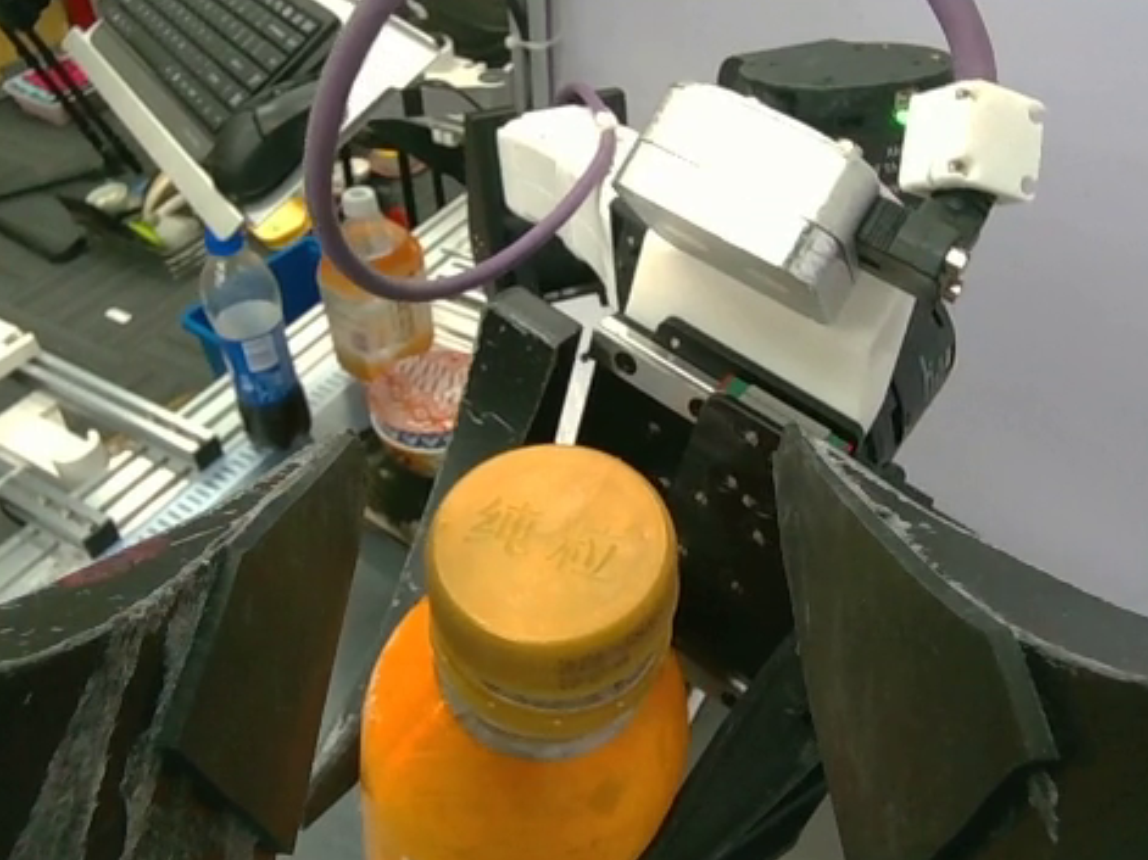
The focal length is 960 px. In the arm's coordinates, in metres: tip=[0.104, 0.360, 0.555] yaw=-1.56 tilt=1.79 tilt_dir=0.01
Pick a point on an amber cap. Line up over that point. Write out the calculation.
Amber cap: at (554, 544)
Spot straight below the gripper: (570, 492)
Error right in the picture ≈ -0.002 m
Error up in the picture ≈ -0.010 m
Picture right, in the arm's axes = (cos(yaw), sin(yaw)) = (cos(-1.56), sin(-1.56)) = (0.011, -1.000)
Picture up, in the arm's axes = (-sin(yaw), cos(yaw)) = (1.000, 0.011)
Move = error right · picture right + error up · picture up = -0.002 · (0.011, -1.000) + (-0.010) · (1.000, 0.011) = (-0.010, 0.002) m
New position = tip + move = (0.104, 0.360) + (-0.010, 0.002) = (0.094, 0.362) m
Distance to move = √((-0.010)² + 0.002²) = 0.010 m
Lined up already (within 0.02 m)? 0.010 < 0.02, so yes
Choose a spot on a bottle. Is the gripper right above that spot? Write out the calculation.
Bottle: at (527, 693)
Spot straight below the gripper: (570, 492)
Error right in the picture ≈ -0.006 m
Error up in the picture ≈ -0.027 m
Picture right, in the arm's axes = (cos(yaw), sin(yaw)) = (cos(-1.56), sin(-1.56)) = (0.011, -1.000)
Picture up, in the arm's axes = (-sin(yaw), cos(yaw)) = (1.000, 0.011)
Move = error right · picture right + error up · picture up = -0.006 · (0.011, -1.000) + (-0.027) · (1.000, 0.011) = (-0.027, 0.006) m
New position = tip + move = (0.104, 0.360) + (-0.027, 0.006) = (0.077, 0.366) m
Distance to move = √((-0.027)² + 0.006²) = 0.028 m
Lined up (within 0.02 m)? 0.028 ≥ 0.02, so no
